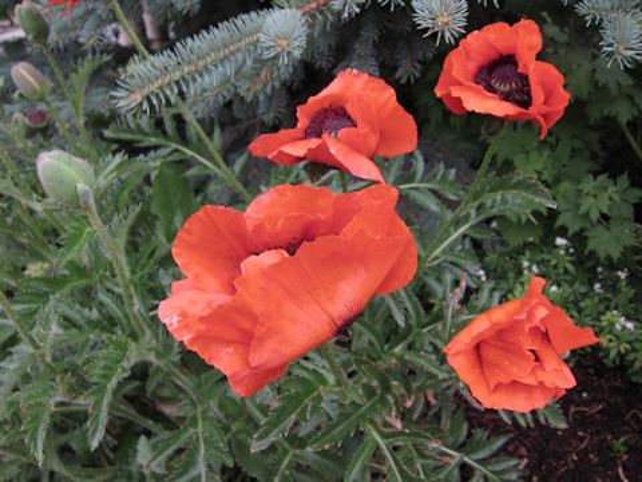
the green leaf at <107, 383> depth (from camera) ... 58.2 centimetres
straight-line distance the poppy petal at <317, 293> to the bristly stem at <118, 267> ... 18.1 centimetres
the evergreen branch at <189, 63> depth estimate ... 64.7 centimetres
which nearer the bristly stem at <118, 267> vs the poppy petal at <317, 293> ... the poppy petal
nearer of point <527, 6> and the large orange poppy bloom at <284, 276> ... the large orange poppy bloom at <284, 276>
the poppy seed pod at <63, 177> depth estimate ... 53.2 centimetres
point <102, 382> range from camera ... 58.3 centimetres
